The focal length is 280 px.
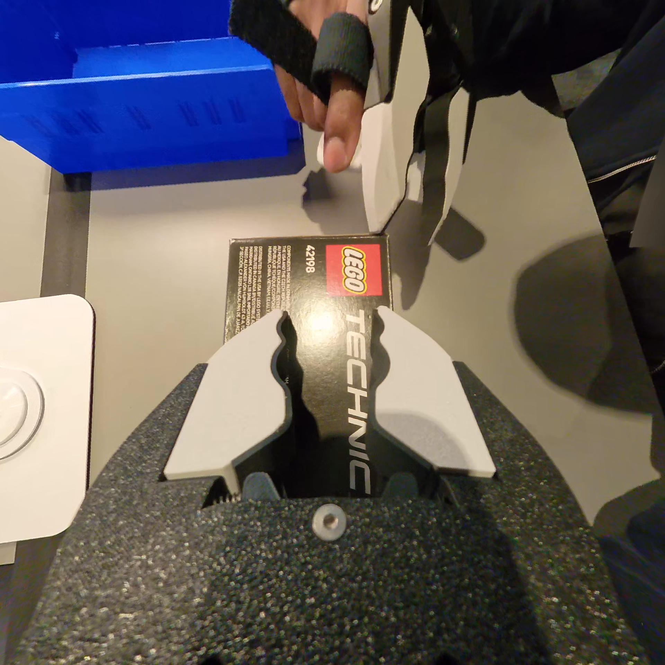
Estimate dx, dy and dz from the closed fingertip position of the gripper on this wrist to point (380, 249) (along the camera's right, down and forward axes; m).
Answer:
(0.027, -0.037, 0.011)

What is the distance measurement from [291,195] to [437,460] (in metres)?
0.327

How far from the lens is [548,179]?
323 millimetres

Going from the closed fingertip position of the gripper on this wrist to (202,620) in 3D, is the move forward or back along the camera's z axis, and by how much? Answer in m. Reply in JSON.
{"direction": "back", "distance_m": 0.105}

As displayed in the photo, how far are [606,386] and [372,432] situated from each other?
0.332m

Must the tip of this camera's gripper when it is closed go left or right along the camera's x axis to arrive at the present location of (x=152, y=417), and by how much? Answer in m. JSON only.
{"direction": "left", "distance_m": 0.047}

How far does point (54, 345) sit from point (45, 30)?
1.226ft

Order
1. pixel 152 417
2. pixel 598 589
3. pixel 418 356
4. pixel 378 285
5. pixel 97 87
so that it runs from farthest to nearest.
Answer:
pixel 97 87 → pixel 378 285 → pixel 418 356 → pixel 152 417 → pixel 598 589

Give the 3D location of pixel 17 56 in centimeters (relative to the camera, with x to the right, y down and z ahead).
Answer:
(-33.1, -29.0, 29.3)

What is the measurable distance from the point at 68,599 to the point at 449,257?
13.19 inches

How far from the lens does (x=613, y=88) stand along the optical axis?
28.2cm

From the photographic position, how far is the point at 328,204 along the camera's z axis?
0.319 m

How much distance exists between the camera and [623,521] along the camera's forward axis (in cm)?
25.2

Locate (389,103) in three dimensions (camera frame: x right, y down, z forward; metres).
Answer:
(0.026, -0.105, 0.128)

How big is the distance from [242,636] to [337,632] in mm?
13

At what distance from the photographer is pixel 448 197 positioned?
7.22 inches

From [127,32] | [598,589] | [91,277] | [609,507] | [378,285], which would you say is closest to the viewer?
[598,589]

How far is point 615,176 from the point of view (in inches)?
11.95

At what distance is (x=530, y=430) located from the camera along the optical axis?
10.58 inches

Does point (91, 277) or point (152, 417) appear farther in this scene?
point (91, 277)

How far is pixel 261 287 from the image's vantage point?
15.1 centimetres

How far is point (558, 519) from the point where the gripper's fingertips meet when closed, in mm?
110

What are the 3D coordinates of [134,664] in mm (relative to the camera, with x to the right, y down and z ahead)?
(-26, 43, 36)

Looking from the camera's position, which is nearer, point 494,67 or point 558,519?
point 558,519

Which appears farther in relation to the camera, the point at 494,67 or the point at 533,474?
the point at 494,67

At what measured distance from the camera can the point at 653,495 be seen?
256mm

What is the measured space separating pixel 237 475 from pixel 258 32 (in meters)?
0.183
